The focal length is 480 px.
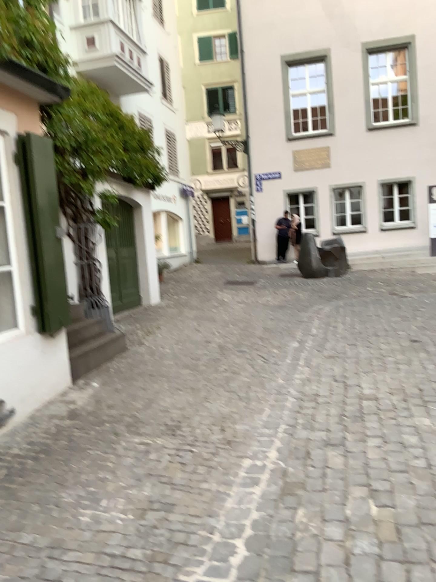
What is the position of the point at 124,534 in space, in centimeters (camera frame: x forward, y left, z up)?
(241, 47, -122)

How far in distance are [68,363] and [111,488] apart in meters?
2.03

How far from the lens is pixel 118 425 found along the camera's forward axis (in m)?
3.69

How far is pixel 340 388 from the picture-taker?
4250 mm

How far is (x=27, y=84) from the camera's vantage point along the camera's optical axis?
13.1 feet

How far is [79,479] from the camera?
9.60 ft

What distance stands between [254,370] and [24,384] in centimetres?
217

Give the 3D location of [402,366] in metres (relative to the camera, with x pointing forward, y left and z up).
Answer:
(4.68, -1.77, -0.74)

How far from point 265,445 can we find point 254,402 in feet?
2.61

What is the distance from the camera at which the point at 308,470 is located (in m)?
2.92

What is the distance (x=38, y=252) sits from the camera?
4.18 metres

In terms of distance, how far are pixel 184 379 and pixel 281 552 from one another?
2.58 m

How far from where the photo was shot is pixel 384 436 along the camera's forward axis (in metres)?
3.28

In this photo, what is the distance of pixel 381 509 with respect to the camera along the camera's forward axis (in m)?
2.46

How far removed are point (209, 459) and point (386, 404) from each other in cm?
154

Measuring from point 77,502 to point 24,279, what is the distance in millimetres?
2087

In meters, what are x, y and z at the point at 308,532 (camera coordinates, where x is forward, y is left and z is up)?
(2.32, -0.43, -1.16)

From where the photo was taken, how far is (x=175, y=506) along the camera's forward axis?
2.63 meters
